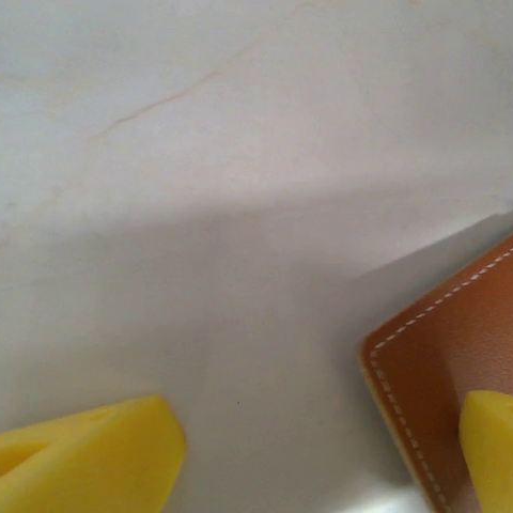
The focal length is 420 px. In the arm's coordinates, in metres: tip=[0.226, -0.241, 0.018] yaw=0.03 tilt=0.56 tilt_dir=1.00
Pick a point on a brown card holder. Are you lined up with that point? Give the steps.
Brown card holder: pixel (495, 328)
Going straight down, the gripper lands at: (295, 405)
Error right in the picture ≈ 0.050 m
Error up in the picture ≈ 0.017 m
Picture right, in the arm's axes = (cos(yaw), sin(yaw)) = (cos(0.03), sin(0.03)) = (1.000, 0.030)
Picture up, in the arm's axes = (-sin(yaw), cos(yaw)) = (-0.030, 1.000)
Move = error right × picture right + error up × picture up = 0.050 × (1.000, 0.030) + 0.017 × (-0.030, 1.000) = (0.049, 0.019) m
New position = tip + move = (0.226, -0.241) + (0.049, 0.019) = (0.275, -0.222) m
Distance to move = √(0.049² + 0.019²) = 0.053 m
Lined up (within 0.02 m)? 0.053 ≥ 0.02, so no
